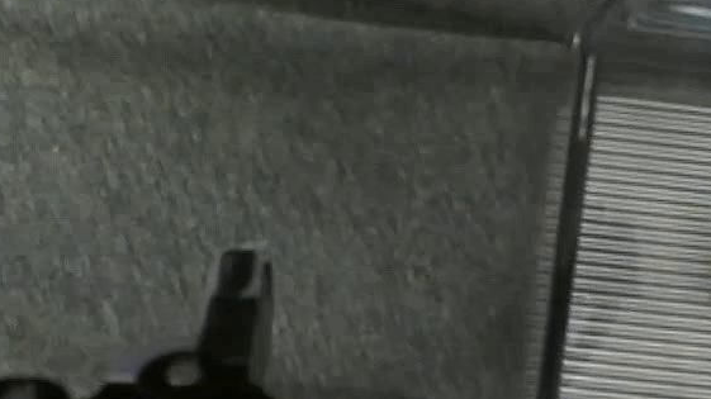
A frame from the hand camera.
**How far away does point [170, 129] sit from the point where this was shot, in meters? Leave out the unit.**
0.224

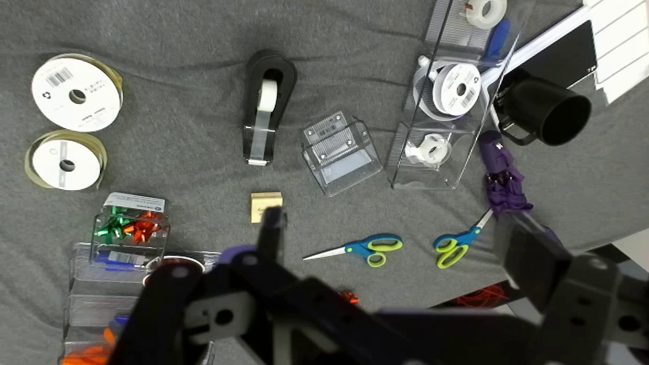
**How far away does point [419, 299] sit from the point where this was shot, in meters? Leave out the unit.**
0.970

